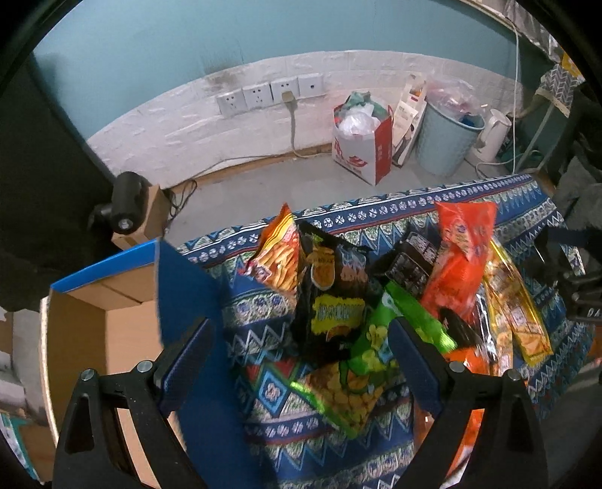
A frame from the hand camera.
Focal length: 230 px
Prompt: Give me the direct distance from the surface at <387, 314> to the surface at <437, 188>. I need it in m. Return JSON.
Response: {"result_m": 0.214}

Prompt: What depth does the camera see the blue patterned cloth seen at <259, 312> at in m? Return JSON.
Response: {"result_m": 0.221}

Prompt: From the camera, how far is the green bag in m? Return JSON.
Response: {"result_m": 0.156}

